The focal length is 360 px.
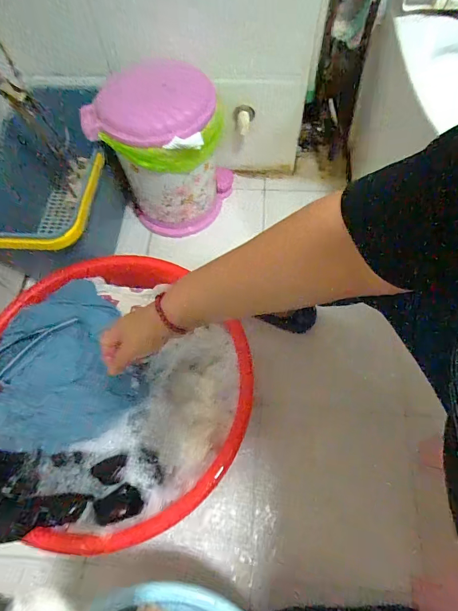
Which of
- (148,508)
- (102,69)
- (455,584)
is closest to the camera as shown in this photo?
(148,508)

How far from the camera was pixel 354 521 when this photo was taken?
0.675 m

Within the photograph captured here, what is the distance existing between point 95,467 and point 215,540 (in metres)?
0.264

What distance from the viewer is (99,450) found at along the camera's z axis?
584 millimetres

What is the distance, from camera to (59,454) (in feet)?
1.915

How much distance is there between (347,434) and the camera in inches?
28.75

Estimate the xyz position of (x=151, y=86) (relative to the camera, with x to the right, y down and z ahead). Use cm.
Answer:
(-14.7, -41.3, 67.6)

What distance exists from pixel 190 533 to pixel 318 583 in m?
0.239

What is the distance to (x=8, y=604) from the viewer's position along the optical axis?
2.063ft

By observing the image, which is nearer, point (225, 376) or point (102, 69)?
point (225, 376)

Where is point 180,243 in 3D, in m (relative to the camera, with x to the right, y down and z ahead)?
(-0.155, -0.197, 1.134)

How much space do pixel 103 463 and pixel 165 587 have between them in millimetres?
196

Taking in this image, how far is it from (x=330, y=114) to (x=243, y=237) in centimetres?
41.9

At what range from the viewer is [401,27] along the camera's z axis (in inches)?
25.75

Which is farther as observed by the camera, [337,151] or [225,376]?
[337,151]

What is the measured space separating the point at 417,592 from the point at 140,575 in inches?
18.50

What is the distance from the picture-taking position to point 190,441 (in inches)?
23.67

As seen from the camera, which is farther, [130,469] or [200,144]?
[200,144]

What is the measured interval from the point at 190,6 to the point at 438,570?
107.9 centimetres

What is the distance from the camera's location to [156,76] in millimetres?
690

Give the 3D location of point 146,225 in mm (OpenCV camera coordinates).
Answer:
(-224, -217, 974)

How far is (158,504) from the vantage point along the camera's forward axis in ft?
1.809

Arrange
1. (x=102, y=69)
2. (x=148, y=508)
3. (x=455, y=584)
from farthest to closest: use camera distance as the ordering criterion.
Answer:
(x=102, y=69), (x=455, y=584), (x=148, y=508)
